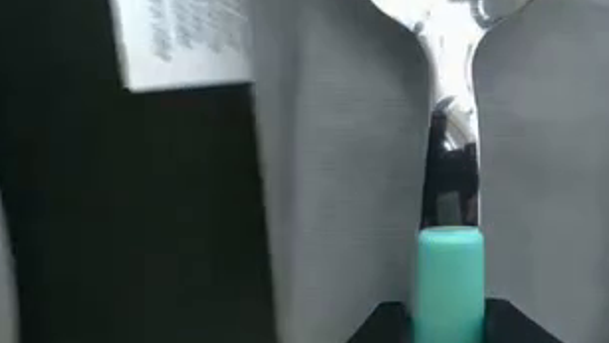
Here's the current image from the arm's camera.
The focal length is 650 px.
| viewer distance to the surface at [106, 185] | 13.0 cm |
| viewer distance to the surface at [453, 26] | 9.9 cm |
| viewer distance to the surface at [504, 288] | 11.0 cm |
| viewer distance to the surface at [540, 230] | 10.7 cm |
